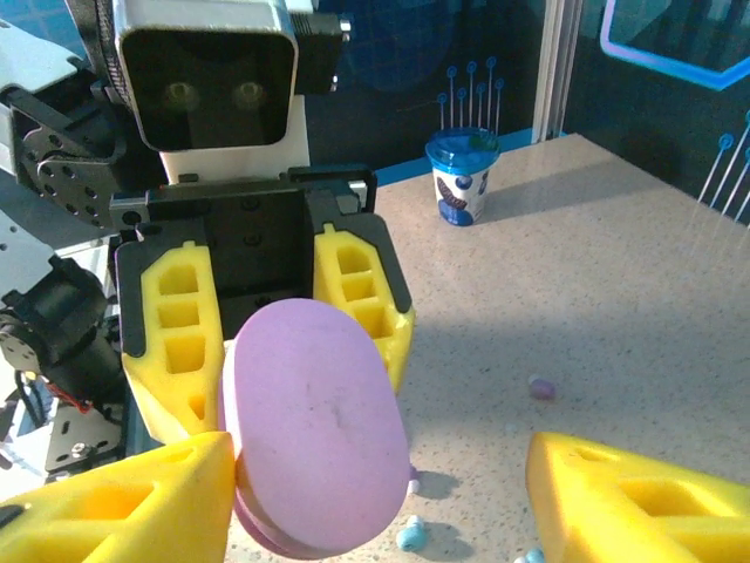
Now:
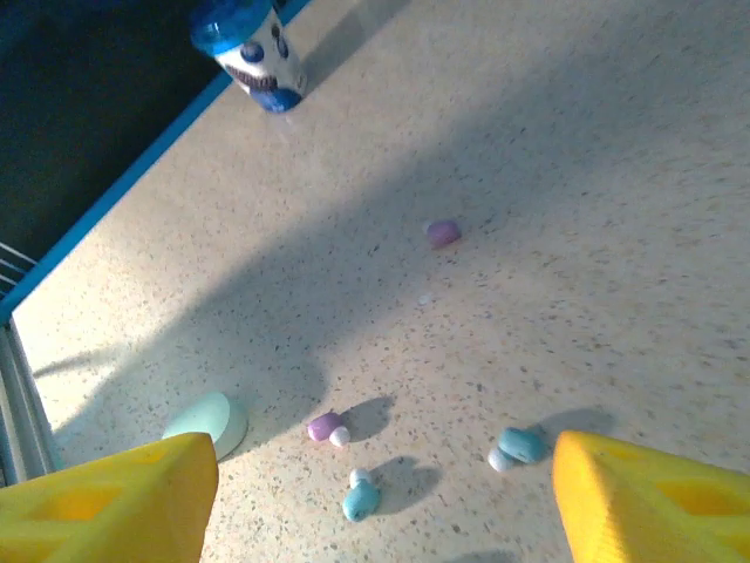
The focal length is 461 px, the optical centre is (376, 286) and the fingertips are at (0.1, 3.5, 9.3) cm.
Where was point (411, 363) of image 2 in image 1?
[482, 465]
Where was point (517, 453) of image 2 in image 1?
out of view
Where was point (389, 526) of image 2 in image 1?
out of view
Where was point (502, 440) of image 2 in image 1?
[529, 555]
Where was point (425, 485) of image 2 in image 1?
[459, 553]
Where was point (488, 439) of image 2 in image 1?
[516, 548]
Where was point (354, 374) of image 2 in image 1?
[436, 449]
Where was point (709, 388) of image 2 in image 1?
out of view
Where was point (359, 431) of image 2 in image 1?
[425, 490]
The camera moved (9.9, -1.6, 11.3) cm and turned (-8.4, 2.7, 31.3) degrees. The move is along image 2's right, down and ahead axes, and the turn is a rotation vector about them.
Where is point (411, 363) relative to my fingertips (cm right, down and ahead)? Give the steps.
Same point in image 1: (482, 465)
Lens distortion: small
Without the rotation = (482, 465) rotated by (8.4, -2.7, -31.3) degrees = (513, 322)
Disparity in x = 513 - 411 = 102 px
Pixels from centre = 513 - 376 = 137 px
Depth = (focal length * move right - pixels from centre * move ahead) / disparity = (461 * 9.9 - 137 * 11.3) / 102 = (4563.9 - 1548.1) / 102 = 3015.8 / 102 = 29.6 cm
Right of the camera = (x - centre x) * depth / focal length = (411 - 376) * 29.6 / 461 = 2.2 cm
Down from the camera = (y - centre y) * depth / focal length = (363 - 286) * 29.6 / 461 = 4.9 cm
From the fingertips = (right, down, depth) - fingertips = (2.2, 4.9, 29.6) - (0.1, 3.5, 9.3) = (2.1, 1.4, 20.3) cm
Is that point where the fingertips would close? no
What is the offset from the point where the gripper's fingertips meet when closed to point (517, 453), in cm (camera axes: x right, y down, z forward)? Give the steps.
Same point in image 1: out of view, so can't triangulate
Estimated depth: about 22.5 cm
Right of the camera = (x - centre x) * depth / focal length = (517 - 376) * 22.5 / 461 = 6.9 cm
Down from the camera = (y - centre y) * depth / focal length = (453 - 286) * 22.5 / 461 = 8.2 cm
From the fingertips = (right, down, depth) - fingertips = (6.9, 8.2, 22.5) - (0.1, 3.5, 9.3) = (6.8, 4.7, 13.2) cm
Is that point where the fingertips would close? no
